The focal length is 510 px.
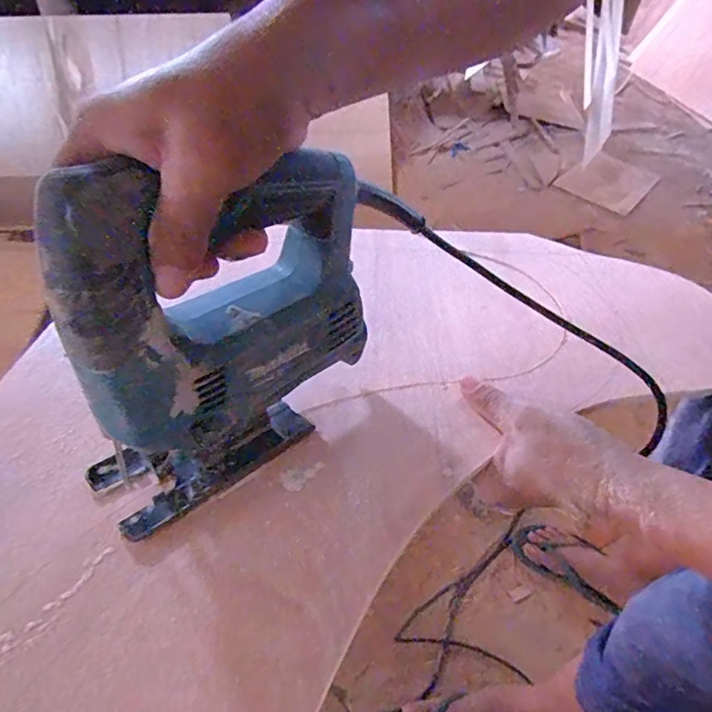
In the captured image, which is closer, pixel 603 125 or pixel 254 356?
pixel 254 356

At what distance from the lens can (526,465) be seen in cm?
34.3

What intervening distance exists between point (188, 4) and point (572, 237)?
1606 millimetres

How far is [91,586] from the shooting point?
11.01 inches

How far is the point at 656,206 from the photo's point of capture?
2.228 metres

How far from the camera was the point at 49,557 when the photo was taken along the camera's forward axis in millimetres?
293

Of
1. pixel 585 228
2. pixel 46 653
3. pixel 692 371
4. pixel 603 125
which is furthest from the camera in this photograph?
pixel 585 228

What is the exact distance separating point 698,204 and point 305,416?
2.499 meters

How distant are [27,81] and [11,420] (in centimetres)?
184.5

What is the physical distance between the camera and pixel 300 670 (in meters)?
0.255

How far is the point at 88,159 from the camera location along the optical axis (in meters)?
0.220

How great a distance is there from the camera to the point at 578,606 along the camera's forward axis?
1079 mm

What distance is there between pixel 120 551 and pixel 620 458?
1.016ft

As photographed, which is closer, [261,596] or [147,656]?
[147,656]

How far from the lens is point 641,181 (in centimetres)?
229.1

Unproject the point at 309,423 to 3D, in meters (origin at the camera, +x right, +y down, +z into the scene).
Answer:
(-0.035, 0.050, 0.376)

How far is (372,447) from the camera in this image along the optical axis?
0.368m

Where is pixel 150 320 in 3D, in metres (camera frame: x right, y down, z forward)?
(-0.098, -0.017, 0.243)

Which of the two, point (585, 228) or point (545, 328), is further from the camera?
point (585, 228)

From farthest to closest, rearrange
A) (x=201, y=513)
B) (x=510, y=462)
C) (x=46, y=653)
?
(x=510, y=462) > (x=201, y=513) > (x=46, y=653)

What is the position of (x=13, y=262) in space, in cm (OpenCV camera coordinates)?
(-93.1, -25.3, 138.2)

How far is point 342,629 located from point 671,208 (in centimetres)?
251.0

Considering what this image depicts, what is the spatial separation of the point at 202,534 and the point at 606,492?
251 mm
